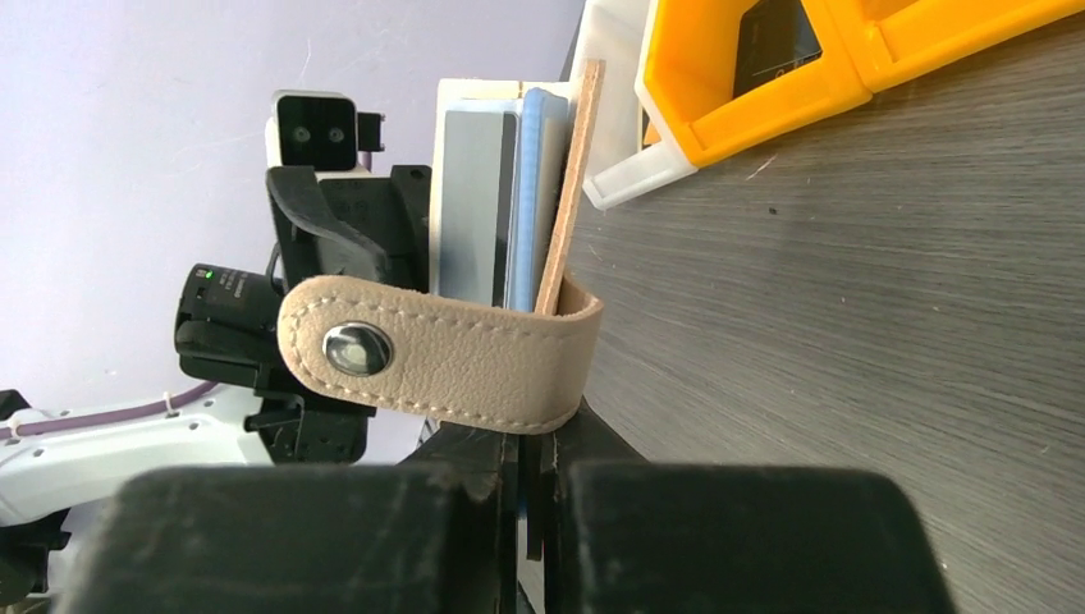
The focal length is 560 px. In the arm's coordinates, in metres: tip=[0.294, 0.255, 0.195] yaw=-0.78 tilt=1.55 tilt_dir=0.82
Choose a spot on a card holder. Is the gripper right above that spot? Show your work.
Card holder: pixel (457, 361)
Spot straight below the gripper: (923, 485)
Offset right in the image ≈ 0.043 m (measured parallel to the ground, though from here the point appears left of the landing spot)
Offset up in the image ≈ -0.031 m (measured parallel to the ground, though from here the point appears above the landing spot)
Image right, in the arm's axes = (cos(yaw), sin(yaw)) = (cos(-0.78), sin(-0.78)) = (0.711, -0.703)
Image up, in the arm's axes = (-sin(yaw), cos(yaw)) = (0.703, 0.711)
Move = offset right * image right + offset up * image up = 0.043 * (0.711, -0.703) + (-0.031) * (0.703, 0.711) = (0.009, -0.052) m
Goal = tip + move = (0.294, 0.255) + (0.009, -0.052) = (0.303, 0.203) m
Length of the move = sqrt(0.009^2 + (-0.052)^2) = 0.053 m
Lined up (within 0.02 m)? 0.053 >= 0.02, so no
